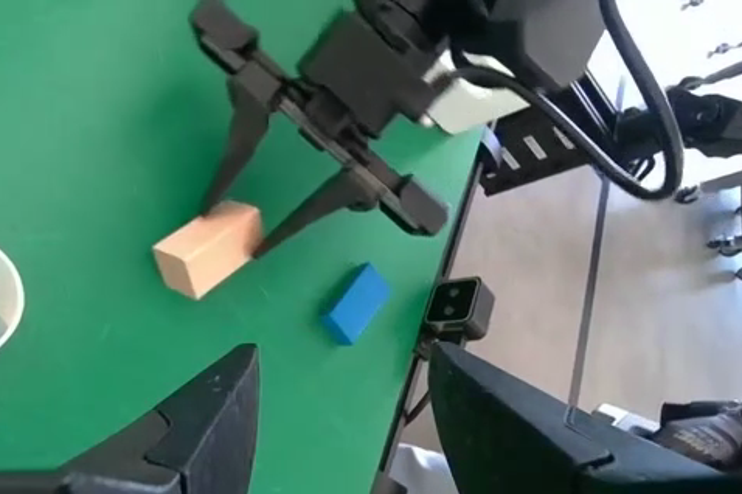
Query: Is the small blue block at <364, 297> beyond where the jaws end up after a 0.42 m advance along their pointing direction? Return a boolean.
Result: False
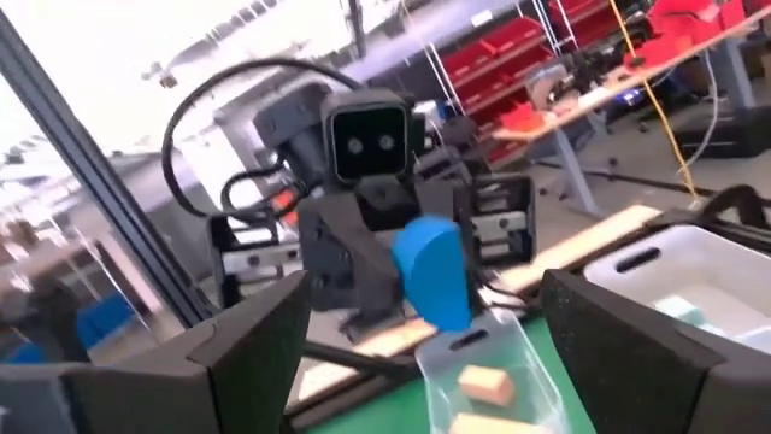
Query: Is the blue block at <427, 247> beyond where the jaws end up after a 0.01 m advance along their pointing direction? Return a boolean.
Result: True
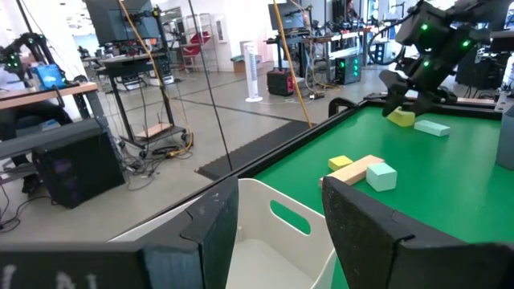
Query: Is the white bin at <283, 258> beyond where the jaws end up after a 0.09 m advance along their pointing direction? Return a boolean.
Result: True
